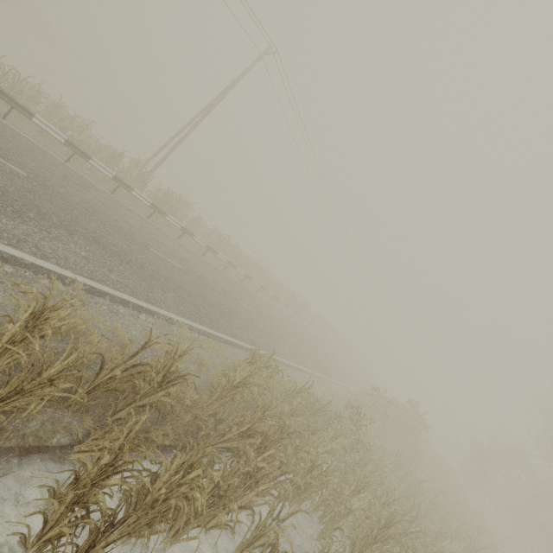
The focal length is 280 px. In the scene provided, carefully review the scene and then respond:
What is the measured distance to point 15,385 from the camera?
3.15m

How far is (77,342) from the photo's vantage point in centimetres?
486

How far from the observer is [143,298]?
7914 millimetres

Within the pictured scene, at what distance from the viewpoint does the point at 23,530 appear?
333cm

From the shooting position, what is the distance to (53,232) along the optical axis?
6.77m

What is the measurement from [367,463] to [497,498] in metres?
24.3

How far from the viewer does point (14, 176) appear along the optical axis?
714 cm

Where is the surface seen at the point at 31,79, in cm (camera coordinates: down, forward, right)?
(-1395, 1962, -1739)

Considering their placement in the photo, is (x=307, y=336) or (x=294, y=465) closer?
(x=294, y=465)

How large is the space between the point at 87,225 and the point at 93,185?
4247 millimetres

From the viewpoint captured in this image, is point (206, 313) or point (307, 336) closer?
point (206, 313)

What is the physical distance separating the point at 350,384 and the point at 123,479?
2357cm

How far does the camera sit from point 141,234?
36.7 feet

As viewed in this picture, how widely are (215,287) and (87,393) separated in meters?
9.68

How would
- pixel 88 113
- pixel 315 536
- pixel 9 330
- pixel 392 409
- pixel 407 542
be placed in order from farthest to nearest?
pixel 88 113
pixel 392 409
pixel 407 542
pixel 315 536
pixel 9 330

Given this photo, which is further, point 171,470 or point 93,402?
point 93,402

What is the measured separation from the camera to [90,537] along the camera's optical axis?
2.92m

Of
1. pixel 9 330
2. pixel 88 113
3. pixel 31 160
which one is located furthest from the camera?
pixel 88 113

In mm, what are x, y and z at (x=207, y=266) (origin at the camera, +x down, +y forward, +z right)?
(-568, 15812, -3928)

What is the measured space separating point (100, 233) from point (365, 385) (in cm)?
3027

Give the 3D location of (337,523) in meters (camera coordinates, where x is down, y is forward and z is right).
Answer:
(6.06, 6.79, 1.50)

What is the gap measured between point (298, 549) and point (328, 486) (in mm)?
1390

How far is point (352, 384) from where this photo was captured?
25.5 m
